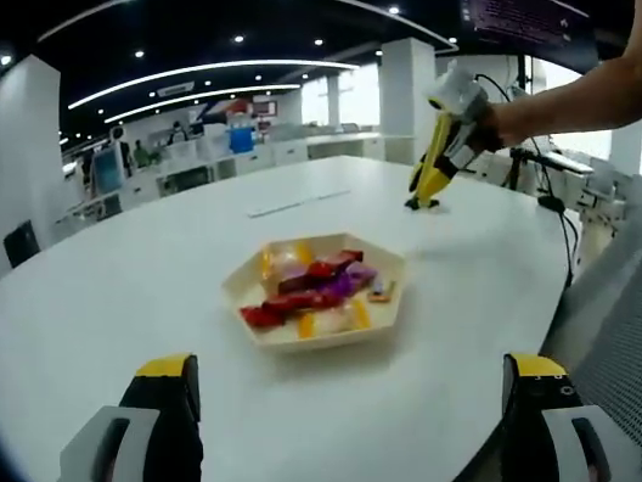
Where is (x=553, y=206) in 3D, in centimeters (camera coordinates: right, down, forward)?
(64.7, -10.5, 49.7)

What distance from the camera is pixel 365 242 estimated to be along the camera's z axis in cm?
35.1

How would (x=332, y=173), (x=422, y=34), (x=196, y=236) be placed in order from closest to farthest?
(x=196, y=236)
(x=332, y=173)
(x=422, y=34)

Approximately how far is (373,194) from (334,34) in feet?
15.530

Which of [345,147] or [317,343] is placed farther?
[345,147]

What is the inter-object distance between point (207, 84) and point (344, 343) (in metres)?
7.003

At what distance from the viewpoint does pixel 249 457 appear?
0.132m

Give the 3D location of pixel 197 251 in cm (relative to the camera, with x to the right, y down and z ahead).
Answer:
(-23.6, 1.8, 45.0)

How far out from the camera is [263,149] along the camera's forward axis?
2.444 meters

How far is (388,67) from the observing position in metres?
3.794

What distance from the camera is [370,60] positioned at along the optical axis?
464.8 cm

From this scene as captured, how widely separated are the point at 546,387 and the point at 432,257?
321mm

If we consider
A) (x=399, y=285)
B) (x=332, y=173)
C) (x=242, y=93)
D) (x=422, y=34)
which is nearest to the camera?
(x=399, y=285)

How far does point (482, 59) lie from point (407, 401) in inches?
210.89

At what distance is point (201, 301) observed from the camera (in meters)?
0.312

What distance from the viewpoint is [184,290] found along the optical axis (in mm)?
337

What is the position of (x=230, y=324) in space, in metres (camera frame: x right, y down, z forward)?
(-0.105, 0.093, 0.270)

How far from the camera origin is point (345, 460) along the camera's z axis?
0.421ft

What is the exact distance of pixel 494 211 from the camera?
1.695 ft

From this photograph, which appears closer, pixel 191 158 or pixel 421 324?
pixel 421 324

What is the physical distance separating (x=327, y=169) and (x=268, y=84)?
6.189 metres

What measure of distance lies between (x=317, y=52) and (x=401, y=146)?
9.944 ft

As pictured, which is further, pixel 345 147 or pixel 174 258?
pixel 345 147
